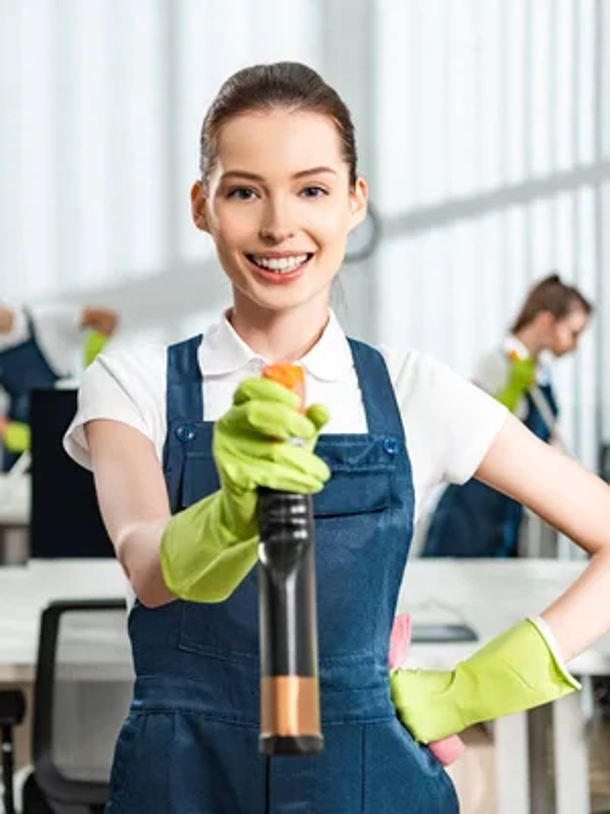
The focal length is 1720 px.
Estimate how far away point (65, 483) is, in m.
3.44
